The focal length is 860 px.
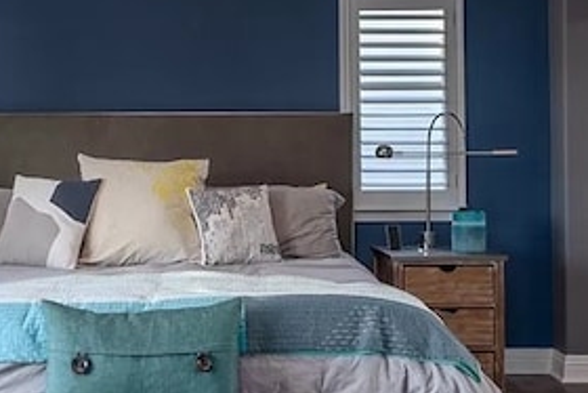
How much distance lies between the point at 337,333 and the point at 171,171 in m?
1.69

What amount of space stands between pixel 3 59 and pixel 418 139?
2430 millimetres

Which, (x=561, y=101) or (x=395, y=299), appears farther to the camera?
(x=561, y=101)

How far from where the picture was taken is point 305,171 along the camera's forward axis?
15.7 feet

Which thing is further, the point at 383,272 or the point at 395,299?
the point at 383,272

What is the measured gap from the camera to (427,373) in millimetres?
2784

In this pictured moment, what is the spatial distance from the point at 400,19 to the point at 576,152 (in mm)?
1206

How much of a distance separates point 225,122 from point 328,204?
2.64 ft

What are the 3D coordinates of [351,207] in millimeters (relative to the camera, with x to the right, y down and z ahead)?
(314, 55, 4907)

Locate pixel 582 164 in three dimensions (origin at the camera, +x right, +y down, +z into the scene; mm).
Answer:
(1558, -180, 4931)

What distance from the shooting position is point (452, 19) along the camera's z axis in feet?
16.6

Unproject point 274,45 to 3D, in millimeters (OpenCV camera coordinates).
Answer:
(-118, -870, 4911)

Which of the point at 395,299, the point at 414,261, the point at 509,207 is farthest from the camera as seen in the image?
the point at 509,207

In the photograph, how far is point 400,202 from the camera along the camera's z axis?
5.01 m

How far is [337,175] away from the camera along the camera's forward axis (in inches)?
190

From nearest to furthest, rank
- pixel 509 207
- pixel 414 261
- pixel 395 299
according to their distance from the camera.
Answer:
1. pixel 395 299
2. pixel 414 261
3. pixel 509 207

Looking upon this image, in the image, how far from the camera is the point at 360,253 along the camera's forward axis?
5.01 metres

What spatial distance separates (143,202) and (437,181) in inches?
73.5

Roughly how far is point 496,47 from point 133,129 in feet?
7.03

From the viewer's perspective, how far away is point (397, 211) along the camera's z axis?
5019mm

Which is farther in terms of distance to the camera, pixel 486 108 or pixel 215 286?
pixel 486 108

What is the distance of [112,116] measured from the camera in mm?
4672

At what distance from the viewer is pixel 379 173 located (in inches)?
197
